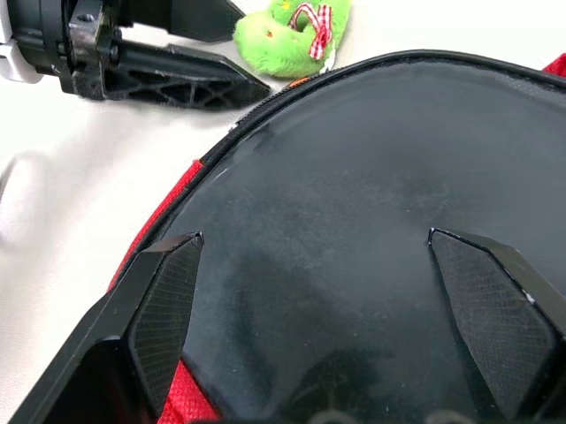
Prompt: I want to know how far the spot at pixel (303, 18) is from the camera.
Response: around 0.181 m

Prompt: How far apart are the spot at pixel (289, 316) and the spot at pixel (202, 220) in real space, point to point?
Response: around 0.046 m

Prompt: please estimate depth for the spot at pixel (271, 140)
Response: around 0.137 m

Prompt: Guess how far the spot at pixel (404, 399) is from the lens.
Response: around 0.092 m

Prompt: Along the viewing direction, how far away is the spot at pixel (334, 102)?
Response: around 0.139 m

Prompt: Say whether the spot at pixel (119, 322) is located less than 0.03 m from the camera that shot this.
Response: no

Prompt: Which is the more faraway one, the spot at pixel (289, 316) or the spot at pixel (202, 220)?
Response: the spot at pixel (202, 220)

